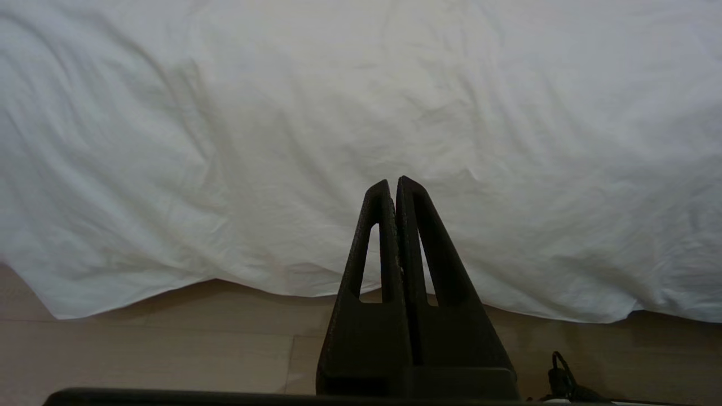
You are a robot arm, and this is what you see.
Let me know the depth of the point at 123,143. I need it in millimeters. 434 millimeters
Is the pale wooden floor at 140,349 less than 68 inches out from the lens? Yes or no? yes
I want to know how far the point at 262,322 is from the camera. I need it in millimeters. 780 millimeters
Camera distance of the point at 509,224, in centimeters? 42.2 centimeters
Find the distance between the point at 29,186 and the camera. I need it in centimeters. 47.7 centimeters
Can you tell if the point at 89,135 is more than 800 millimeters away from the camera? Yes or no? no
